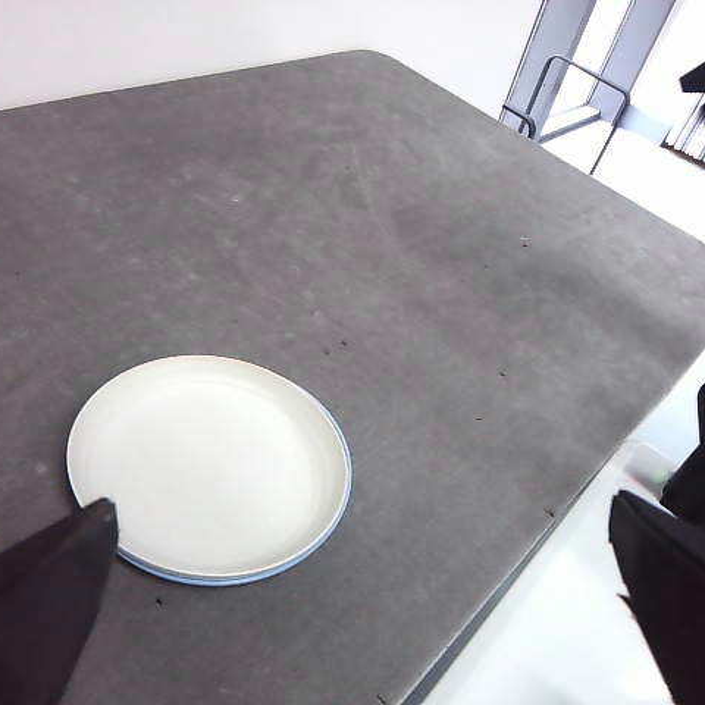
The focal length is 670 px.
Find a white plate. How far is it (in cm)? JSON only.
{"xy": [223, 466], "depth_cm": 52.5}
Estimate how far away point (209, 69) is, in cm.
100.8
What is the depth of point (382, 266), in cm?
77.0
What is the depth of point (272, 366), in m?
0.614
